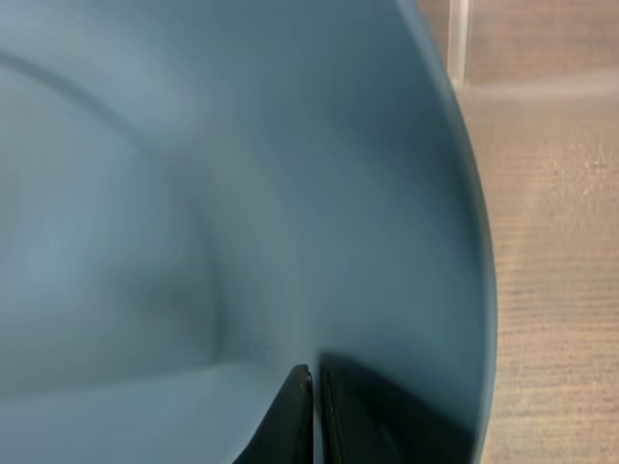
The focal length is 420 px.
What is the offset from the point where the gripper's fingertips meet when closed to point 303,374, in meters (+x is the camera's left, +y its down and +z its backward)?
(0.005, -0.006, 0.011)

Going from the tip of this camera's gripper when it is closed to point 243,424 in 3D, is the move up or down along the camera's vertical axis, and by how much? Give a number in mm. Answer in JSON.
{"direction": "down", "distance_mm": 22}

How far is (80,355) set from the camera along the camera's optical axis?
12.5 cm

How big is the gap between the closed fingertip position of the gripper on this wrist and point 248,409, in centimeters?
3.9

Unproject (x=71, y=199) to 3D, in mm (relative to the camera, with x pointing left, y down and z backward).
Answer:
(68, -9, -121)

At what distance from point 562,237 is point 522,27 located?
0.065 meters

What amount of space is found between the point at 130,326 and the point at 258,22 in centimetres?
9.2

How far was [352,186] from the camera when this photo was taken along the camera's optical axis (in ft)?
0.357

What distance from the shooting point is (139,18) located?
0.356ft

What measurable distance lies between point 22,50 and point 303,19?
0.075 meters

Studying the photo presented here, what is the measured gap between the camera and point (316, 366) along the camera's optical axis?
0.114 m

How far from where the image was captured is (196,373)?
12.5cm

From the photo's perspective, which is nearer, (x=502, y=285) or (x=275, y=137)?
(x=275, y=137)

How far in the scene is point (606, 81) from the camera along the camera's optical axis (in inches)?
4.71

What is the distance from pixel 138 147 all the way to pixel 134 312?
0.048 m

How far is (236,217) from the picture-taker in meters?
0.118

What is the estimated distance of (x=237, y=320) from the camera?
122 millimetres

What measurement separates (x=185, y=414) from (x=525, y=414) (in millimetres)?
114

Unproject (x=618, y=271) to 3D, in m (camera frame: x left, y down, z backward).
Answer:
(-0.101, 0.013, -0.132)

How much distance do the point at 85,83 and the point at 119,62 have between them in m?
0.011

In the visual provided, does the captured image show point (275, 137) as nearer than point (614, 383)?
Yes

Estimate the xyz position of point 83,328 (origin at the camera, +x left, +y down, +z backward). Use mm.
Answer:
(66, 28, -124)

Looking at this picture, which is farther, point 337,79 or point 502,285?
point 502,285

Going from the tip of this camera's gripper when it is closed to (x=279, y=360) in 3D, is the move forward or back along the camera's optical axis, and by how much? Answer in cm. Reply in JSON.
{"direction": "forward", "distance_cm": 2.5}

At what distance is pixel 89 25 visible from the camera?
11.0 centimetres
